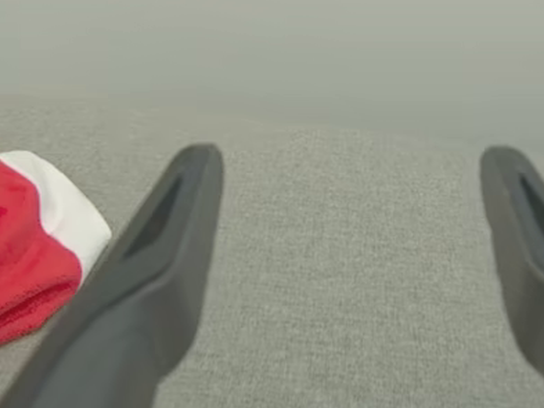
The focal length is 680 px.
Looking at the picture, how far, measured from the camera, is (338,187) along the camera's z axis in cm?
37.9

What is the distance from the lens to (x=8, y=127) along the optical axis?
441mm

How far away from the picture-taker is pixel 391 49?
2.270 feet

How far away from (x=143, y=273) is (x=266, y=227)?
0.861 ft

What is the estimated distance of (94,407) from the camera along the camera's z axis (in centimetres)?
7.1

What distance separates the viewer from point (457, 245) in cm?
33.5

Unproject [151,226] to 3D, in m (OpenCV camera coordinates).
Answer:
(-0.015, 0.003, 0.090)

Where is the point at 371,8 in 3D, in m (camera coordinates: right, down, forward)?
(0.101, -0.200, 0.671)

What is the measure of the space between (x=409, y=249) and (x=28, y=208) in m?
0.17

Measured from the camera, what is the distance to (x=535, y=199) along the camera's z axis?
0.09m

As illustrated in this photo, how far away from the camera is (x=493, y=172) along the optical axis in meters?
0.10

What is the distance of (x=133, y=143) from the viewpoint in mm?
420

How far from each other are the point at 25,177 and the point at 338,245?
0.14 meters

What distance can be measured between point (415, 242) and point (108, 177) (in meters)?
0.17

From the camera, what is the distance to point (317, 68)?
0.72 metres

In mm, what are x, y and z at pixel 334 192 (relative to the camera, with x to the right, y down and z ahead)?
(35, -6, 374)
